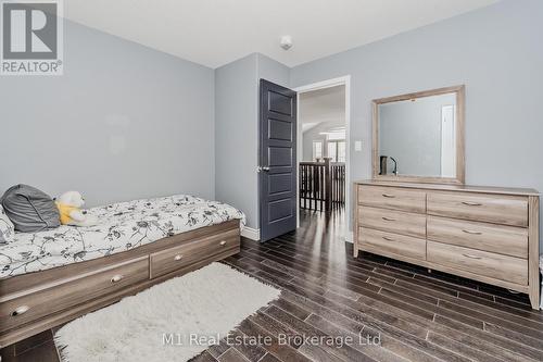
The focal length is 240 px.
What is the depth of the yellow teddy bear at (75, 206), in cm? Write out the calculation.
Opposite edges: (59, 219), (97, 219)
Real size ≈ 31.7 cm
Size in pixels = 97 - 59 = 38 px
Depth = focal length × real size / size in pixels = 240 × 31.7 / 38 = 200.2 cm
